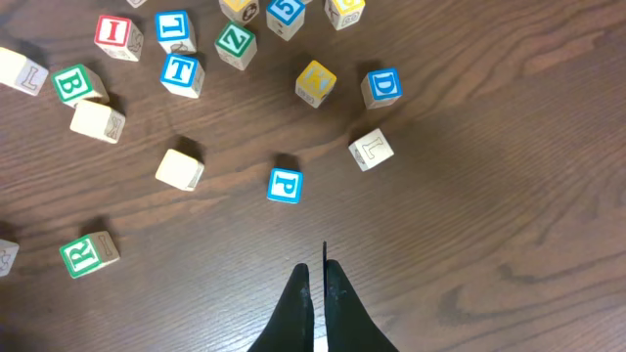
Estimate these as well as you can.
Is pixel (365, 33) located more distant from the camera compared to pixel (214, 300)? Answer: Yep.
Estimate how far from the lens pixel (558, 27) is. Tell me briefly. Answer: 390 millimeters or so.
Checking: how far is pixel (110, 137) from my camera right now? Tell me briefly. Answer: Its depth is about 306 millimeters.
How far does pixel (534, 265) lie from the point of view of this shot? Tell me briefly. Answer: Maybe 350 millimeters.
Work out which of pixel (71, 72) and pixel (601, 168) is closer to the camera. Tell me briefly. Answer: Pixel (71, 72) is closer.
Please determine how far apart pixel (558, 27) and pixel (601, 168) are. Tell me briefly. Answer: Roughly 180 millimeters.
